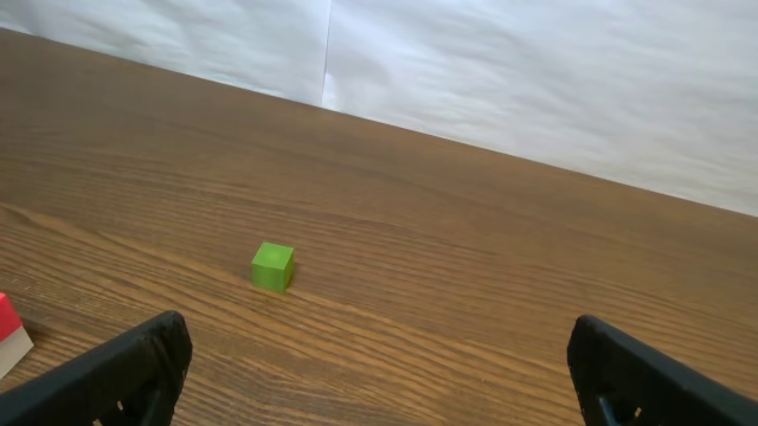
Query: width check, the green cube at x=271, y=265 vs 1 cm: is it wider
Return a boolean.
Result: true
